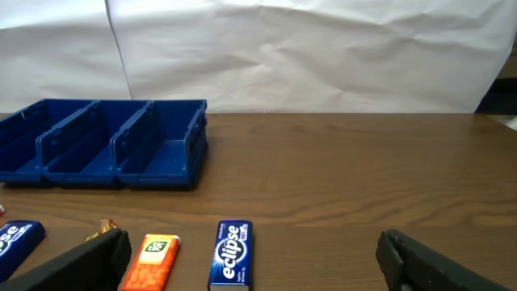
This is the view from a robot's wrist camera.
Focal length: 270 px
### In a right-to-left scan of the image, is the orange box @ (151, 266) met after or before the midpoint?
After.

### If the image centre were the origin and the x-axis pointed right, would the orange box @ (151, 266)'s x value be negative or positive?
Negative.

